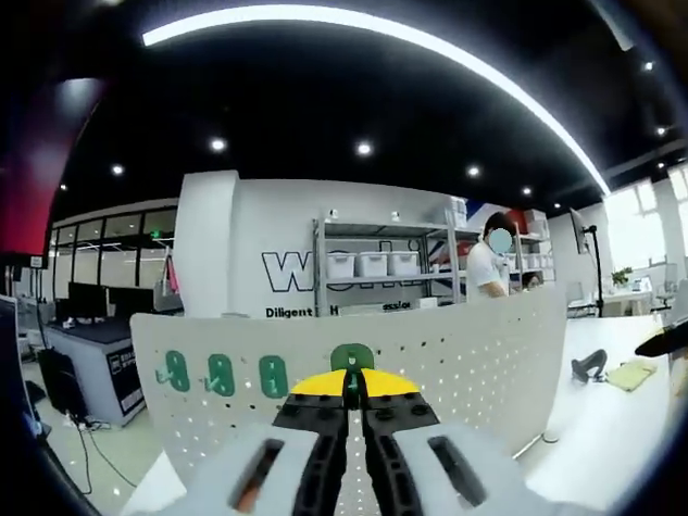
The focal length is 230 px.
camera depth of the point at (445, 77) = 62.3 in.
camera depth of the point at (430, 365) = 8.7 in.
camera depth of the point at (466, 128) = 88.0 in.
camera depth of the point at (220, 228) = 87.0 in.
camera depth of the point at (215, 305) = 82.1 in.
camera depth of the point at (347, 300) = 105.1 in.
